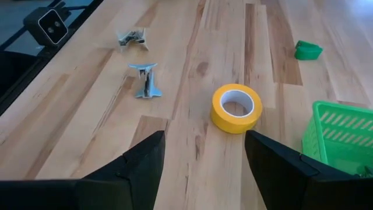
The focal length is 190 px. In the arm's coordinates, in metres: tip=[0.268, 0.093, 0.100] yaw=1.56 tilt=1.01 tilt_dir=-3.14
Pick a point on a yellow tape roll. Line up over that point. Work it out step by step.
Yellow tape roll: at (236, 108)
Where the gripper would land: (203, 188)
Offset right in the picture ≈ 0.049 m
Offset up in the picture ≈ 0.103 m
Picture right, in the arm's axes = (cos(yaw), sin(yaw)) = (cos(1.56), sin(1.56)) = (0.011, 1.000)
Picture up, in the arm's axes = (-sin(yaw), cos(yaw)) = (-1.000, 0.011)
Move = offset right × picture right + offset up × picture up = 0.049 × (0.011, 1.000) + 0.103 × (-1.000, 0.011) = (-0.102, 0.050) m
New position = tip + move = (0.268, 0.093) + (-0.102, 0.050) = (0.166, 0.143) m
Distance to move = √((-0.102)² + 0.050²) = 0.114 m
Lined up before moving (within 0.02 m)? 0.114 ≥ 0.02, so no
